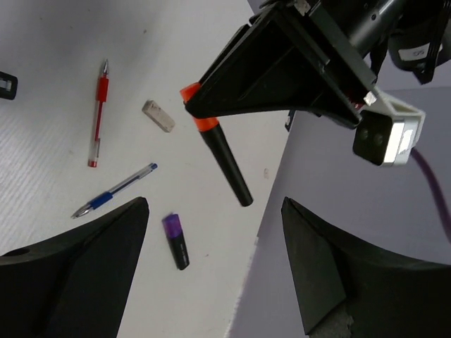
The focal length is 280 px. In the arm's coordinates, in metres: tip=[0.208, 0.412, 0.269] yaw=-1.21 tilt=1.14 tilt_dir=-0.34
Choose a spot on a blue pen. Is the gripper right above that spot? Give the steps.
Blue pen: pixel (113, 191)
Spot straight below the gripper: (29, 170)
Gap right in the picture ~ 0.095 m
Gap up in the picture ~ -0.036 m
Picture right, in the arm's axes = (cos(yaw), sin(yaw)) = (cos(-1.21), sin(-1.21)) = (0.353, -0.936)
Picture up, in the arm's axes = (-sin(yaw), cos(yaw)) = (0.936, 0.353)
Move = gap right * picture right + gap up * picture up = 0.095 * (0.353, -0.936) + (-0.036) * (0.936, 0.353) = (0.000, -0.102) m
Goal = tip + move = (0.208, 0.412) + (0.000, -0.102) = (0.208, 0.310) m
Distance to move = sqrt(0.000**2 + (-0.102)**2) = 0.102 m
Lined up (within 0.02 m)? 0.102 >= 0.02, so no
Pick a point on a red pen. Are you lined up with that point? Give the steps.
Red pen: pixel (99, 116)
Spot straight below the gripper: (29, 170)
Gap right in the picture ~ 0.080 m
Gap up in the picture ~ 0.063 m
Picture right, in the arm's axes = (cos(yaw), sin(yaw)) = (cos(-1.21), sin(-1.21)) = (0.353, -0.936)
Picture up, in the arm's axes = (-sin(yaw), cos(yaw)) = (0.936, 0.353)
Move = gap right * picture right + gap up * picture up = 0.080 * (0.353, -0.936) + 0.063 * (0.936, 0.353) = (0.087, -0.053) m
Goal = tip + move = (0.208, 0.412) + (0.087, -0.053) = (0.295, 0.359) m
Distance to move = sqrt(0.087**2 + (-0.053)**2) = 0.102 m
Lined up (within 0.02 m)? 0.102 >= 0.02, so no
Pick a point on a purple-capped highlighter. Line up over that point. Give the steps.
Purple-capped highlighter: pixel (175, 241)
Spot straight below the gripper: (29, 170)
Gap right in the picture ~ 0.199 m
Gap up in the picture ~ -0.135 m
Picture right, in the arm's axes = (cos(yaw), sin(yaw)) = (cos(-1.21), sin(-1.21)) = (0.353, -0.936)
Picture up, in the arm's axes = (-sin(yaw), cos(yaw)) = (0.936, 0.353)
Move = gap right * picture right + gap up * picture up = 0.199 * (0.353, -0.936) + (-0.135) * (0.936, 0.353) = (-0.056, -0.234) m
Goal = tip + move = (0.208, 0.412) + (-0.056, -0.234) = (0.152, 0.178) m
Distance to move = sqrt((-0.056)**2 + (-0.234)**2) = 0.241 m
Lined up before moving (within 0.02 m)? 0.241 >= 0.02, so no
